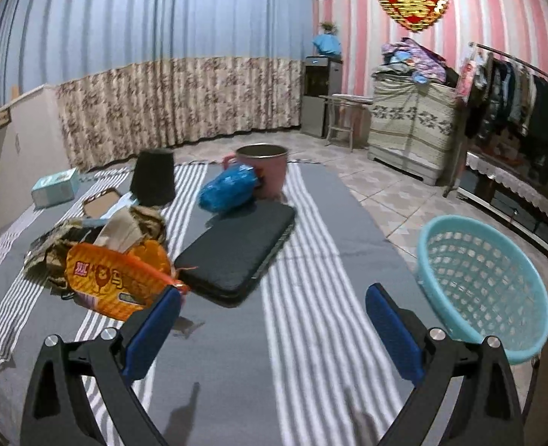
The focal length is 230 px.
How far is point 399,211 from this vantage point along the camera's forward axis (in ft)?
4.178

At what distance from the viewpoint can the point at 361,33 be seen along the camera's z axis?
6.145ft

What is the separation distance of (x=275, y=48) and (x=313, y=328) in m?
2.943

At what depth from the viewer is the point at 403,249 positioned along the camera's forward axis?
986 mm

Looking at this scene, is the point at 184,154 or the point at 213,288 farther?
the point at 184,154

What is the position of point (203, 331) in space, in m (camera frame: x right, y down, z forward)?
(-0.055, 0.086, 0.165)

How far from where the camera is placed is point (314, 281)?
21.6 cm

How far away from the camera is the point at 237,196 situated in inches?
10.94

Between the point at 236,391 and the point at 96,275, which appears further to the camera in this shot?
the point at 96,275

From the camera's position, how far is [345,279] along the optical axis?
0.716 ft

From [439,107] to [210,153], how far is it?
6.689 feet

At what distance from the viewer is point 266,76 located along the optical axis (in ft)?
7.711

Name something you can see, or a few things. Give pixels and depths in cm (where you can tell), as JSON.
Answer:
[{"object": "black pouch", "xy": [236, 251], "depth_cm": 22.6}, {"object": "clothes rack", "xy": [521, 112]}, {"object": "turquoise basket", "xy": [486, 283]}, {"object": "orange wrapper", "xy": [115, 276], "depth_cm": 17.9}]

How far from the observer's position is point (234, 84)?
2227 millimetres

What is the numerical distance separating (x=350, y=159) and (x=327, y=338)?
207.7 cm

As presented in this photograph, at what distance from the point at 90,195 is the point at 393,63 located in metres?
2.188

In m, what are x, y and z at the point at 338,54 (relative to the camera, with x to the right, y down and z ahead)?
(0.779, -1.996, 2.181)

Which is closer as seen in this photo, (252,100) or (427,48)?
(427,48)
